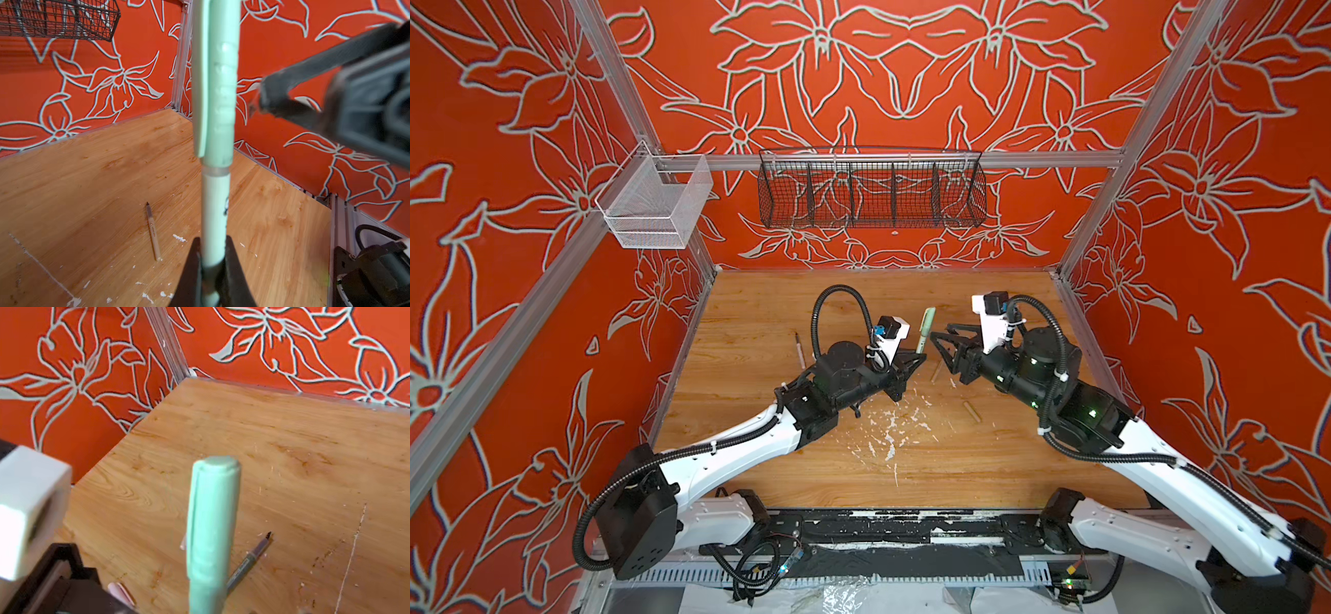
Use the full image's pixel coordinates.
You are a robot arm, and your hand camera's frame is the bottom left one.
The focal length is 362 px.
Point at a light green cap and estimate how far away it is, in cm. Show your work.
Position in the image: (213, 507)
Edges: (205, 585), (218, 456)
Size in the image = √((218 − 205)² + (585 − 456)²) = 130 px
Actual size ≈ 4.1 cm
Depth = focal length × actual size / size in the image = 362 × 4.1 / 130 = 11.4 cm
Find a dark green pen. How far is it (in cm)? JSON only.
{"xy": [249, 562], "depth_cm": 49.1}
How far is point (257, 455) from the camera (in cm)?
64.8
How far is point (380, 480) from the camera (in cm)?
52.6
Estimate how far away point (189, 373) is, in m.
0.973
